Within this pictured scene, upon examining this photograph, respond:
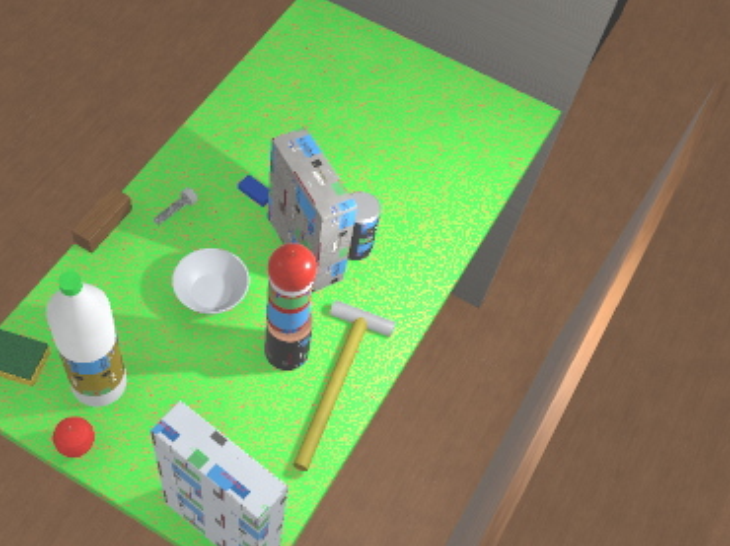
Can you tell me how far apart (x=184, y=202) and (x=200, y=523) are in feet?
1.964

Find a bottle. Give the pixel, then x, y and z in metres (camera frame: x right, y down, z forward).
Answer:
(87,341), at (-0.386, 0.096, 1.284)

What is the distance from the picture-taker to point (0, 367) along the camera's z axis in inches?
56.84

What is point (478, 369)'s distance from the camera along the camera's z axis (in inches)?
97.21

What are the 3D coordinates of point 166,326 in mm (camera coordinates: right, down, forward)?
(-332, 89, 1553)

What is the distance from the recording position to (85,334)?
1268 millimetres

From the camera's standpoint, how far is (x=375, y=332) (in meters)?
1.595

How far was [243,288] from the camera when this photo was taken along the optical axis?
1578 mm

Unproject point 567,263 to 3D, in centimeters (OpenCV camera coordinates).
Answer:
(56.9, -2.7, 268.6)

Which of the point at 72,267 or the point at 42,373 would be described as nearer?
the point at 42,373

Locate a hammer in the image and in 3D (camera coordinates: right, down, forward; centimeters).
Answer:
(340, 373), at (-4.0, 16.3, 151.6)

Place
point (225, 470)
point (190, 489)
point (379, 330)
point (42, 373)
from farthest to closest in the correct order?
1. point (379, 330)
2. point (42, 373)
3. point (190, 489)
4. point (225, 470)

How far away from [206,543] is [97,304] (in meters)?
0.394

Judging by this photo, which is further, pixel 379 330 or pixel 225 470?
pixel 379 330

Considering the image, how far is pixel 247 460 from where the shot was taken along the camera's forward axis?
45.28 inches

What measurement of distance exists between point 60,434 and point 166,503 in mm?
190

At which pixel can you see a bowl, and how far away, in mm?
[210,280], 1605 mm

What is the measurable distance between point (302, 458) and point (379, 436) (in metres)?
0.921

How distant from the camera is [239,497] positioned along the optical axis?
3.686 feet

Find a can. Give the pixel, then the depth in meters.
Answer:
(364, 225), 1.573 meters

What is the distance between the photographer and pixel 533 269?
8.731 ft
